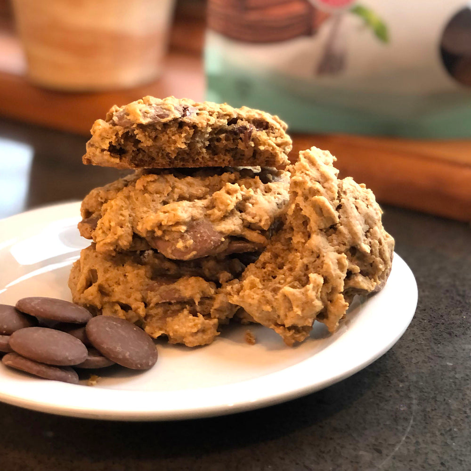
How far off is point (172, 362) from whoever took this picture? No need to be exact. Answer in a sentence.
From the viewpoint of this photo, point (172, 362) is 28 cm away.
Find the distance between the chocolate disc located at (48, 345) and the camera. No need to be exact. Answer in a sentence.
In this image, the depth of the chocolate disc located at (48, 345) is roughly 26 cm.
What's the range from the camera to point (277, 250)? No need to be exact. Answer in a sentence.
Point (277, 250) lies at roughly 29 cm from the camera.
Would you say the chocolate chip cookie located at (186, 211) lies more than 20 cm from where the camera is?
Yes.
What's the depth of the cookie located at (187, 136) in this frame? No need to be exact. Answer in a sentence.
The distance from the camera to the cookie located at (187, 136) is 29 cm.
Compute the depth of point (144, 234) in camera coordinates. No need to be exact. Answer in a sentence.
The depth of point (144, 234) is 29 cm.
